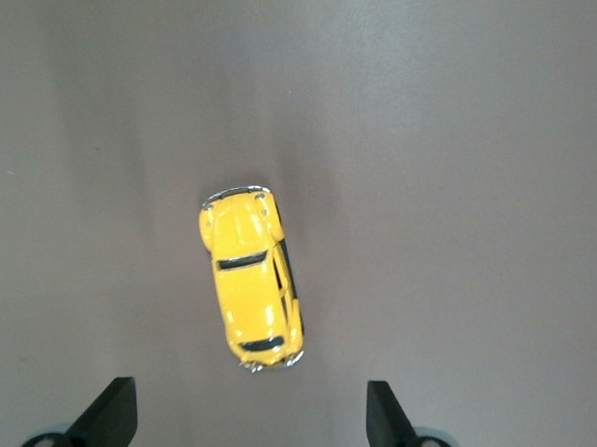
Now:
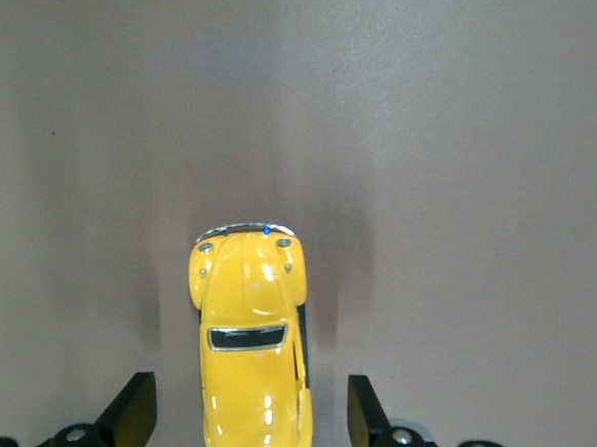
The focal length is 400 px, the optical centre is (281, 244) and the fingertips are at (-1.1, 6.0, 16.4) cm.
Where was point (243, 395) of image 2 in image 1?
[244, 299]
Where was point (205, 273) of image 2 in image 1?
[210, 224]
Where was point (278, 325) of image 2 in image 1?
[262, 251]
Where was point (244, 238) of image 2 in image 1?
[234, 198]
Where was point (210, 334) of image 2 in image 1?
[218, 263]
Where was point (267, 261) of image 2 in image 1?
[251, 211]
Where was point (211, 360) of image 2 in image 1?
[220, 278]
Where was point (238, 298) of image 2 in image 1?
[233, 237]
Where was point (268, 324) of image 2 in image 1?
[254, 251]
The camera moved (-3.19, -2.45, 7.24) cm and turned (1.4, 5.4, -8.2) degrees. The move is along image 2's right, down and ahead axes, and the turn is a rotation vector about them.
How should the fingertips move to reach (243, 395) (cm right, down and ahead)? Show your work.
Match in image 1: (244, 299)
Lens distortion: small
Without the rotation = (244, 299) rotated by (-1.4, -5.4, 8.2) degrees = (197, 301)
Shift in y = 301 − 395 = -94 px
Pixels from centre = 301 − 244 = 57 px
Depth = (focal length × move down − pixels from centre × move ahead) ÷ shift = (400 × (-2.45) − 57 × 7.24) ÷ (-94) = (-980 − 412.68) ÷ (-94) = -1392.68 ÷ (-94) = 14.8 cm
Right of the camera = (x − centre x) × depth ÷ focal length = (243 − 281) × 14.8 ÷ 400 = -1.4 cm
Down from the camera = (y − centre y) × depth ÷ focal length = (395 − 244) × 14.8 ÷ 400 = 5.6 cm
Offset = (right, down, depth) − fingertips = (-1.4, 5.6, 14.8) − (-1.1, 6.0, 16.4) = (-0.3, -0.4, -1.6) cm
Between the fingers? yes
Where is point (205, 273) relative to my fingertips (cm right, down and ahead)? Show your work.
Match in image 1: (210, 224)
Lens distortion: small
Without the rotation = (210, 224) rotated by (-1.4, -5.4, 8.2) degrees = (174, 221)
Shift in y = 221 − 273 = -52 px
Pixels from centre = 221 − 244 = -23 px
Depth = (focal length × move down − pixels from centre × move ahead) ÷ shift = (400 × (-2.45) − (-23) × 7.24) ÷ (-52) = (-980 − (-166.52)) ÷ (-52) = -813.48 ÷ (-52) = 15.6 cm
Right of the camera = (x − centre x) × depth ÷ focal length = (205 − 281) × 15.6 ÷ 400 = -3.0 cm
Down from the camera = (y − centre y) × depth ÷ focal length = (273 − 244) × 15.6 ÷ 400 = 1.1 cm
Offset = (right, down, depth) − fingertips = (-3.0, 1.1, 15.6) − (-1.1, 6.0, 16.4) = (-1.9, -4.9, -0.8) cm
Between the fingers? no
